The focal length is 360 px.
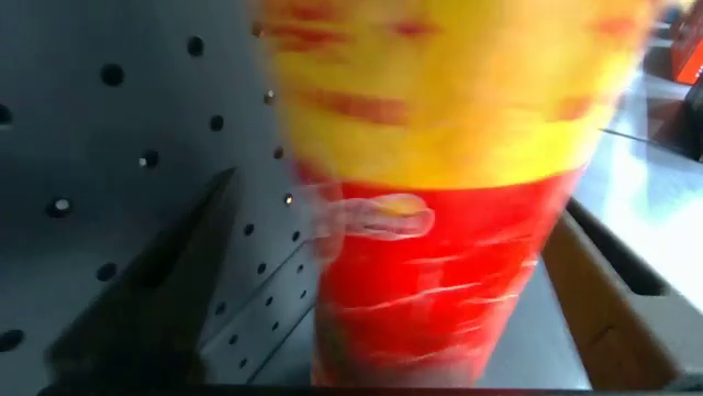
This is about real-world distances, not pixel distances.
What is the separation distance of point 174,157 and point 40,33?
0.04m

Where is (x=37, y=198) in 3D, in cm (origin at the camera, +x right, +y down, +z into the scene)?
(-7.2, -0.1, 8.2)

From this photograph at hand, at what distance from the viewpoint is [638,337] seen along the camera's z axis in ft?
0.23

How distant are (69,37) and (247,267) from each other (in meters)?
0.10

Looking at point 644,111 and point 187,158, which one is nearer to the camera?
point 187,158

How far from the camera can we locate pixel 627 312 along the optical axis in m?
0.07

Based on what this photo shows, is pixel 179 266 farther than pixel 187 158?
No

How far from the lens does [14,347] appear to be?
88 mm

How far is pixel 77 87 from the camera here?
0.08 metres

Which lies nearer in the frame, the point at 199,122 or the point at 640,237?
the point at 199,122

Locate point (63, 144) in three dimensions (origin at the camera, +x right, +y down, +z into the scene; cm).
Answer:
(-6.7, -1.4, 8.2)

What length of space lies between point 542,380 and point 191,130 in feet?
0.73

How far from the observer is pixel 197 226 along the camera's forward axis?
0.312 ft

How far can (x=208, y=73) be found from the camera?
109mm

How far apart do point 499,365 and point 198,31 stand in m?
0.22

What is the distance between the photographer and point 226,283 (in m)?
0.15

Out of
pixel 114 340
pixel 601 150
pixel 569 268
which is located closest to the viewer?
pixel 114 340

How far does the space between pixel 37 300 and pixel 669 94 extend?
0.59m

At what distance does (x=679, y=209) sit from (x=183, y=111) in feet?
1.26

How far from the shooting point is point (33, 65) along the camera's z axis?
2.89 inches

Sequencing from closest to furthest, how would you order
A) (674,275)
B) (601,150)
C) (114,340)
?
(114,340) → (674,275) → (601,150)

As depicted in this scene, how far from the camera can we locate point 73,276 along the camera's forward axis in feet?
0.31

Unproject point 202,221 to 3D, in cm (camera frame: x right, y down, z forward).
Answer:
(-4.0, 0.5, 9.7)
